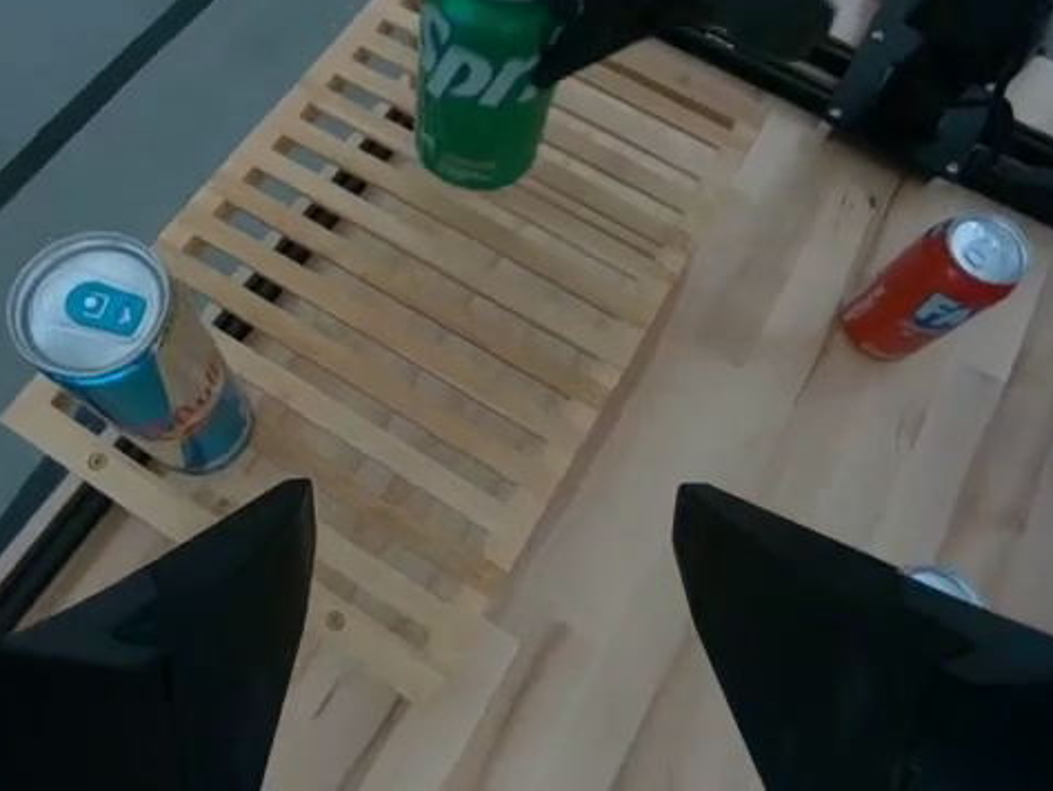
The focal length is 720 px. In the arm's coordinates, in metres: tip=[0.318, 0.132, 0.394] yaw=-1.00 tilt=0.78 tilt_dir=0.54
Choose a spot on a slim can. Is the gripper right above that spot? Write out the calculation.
Slim can: at (103, 316)
Spot straight below the gripper: (456, 657)
Gap right in the image ~ -0.117 m
Gap up in the image ~ 0.090 m
Image right, in the arm's axes = (cos(yaw), sin(yaw)) = (cos(-1.00), sin(-1.00)) = (0.540, -0.841)
Image up, in the arm's axes = (-sin(yaw), cos(yaw)) = (0.841, 0.540)
Move = gap right * image right + gap up * image up = -0.117 * (0.540, -0.841) + 0.090 * (0.841, 0.540) = (0.013, 0.147) m
New position = tip + move = (0.318, 0.132) + (0.013, 0.147) = (0.331, 0.279) m
Length of the move = sqrt(0.013**2 + 0.147**2) = 0.148 m
Lined up (within 0.02 m)? 0.148 >= 0.02, so no
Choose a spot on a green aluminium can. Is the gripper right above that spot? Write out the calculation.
Green aluminium can: at (489, 27)
Spot straight below the gripper: (456, 657)
Gap right in the image ~ 0.009 m
Gap up in the image ~ 0.223 m
Image right, in the arm's axes = (cos(yaw), sin(yaw)) = (cos(-1.00), sin(-1.00)) = (0.540, -0.841)
Image up, in the arm's axes = (-sin(yaw), cos(yaw)) = (0.841, 0.540)
Move = gap right * image right + gap up * image up = 0.009 * (0.540, -0.841) + 0.223 * (0.841, 0.540) = (0.192, 0.113) m
New position = tip + move = (0.318, 0.132) + (0.192, 0.113) = (0.510, 0.245) m
Length of the move = sqrt(0.192**2 + 0.113**2) = 0.223 m
Lined up (within 0.02 m)? 0.223 >= 0.02, so no
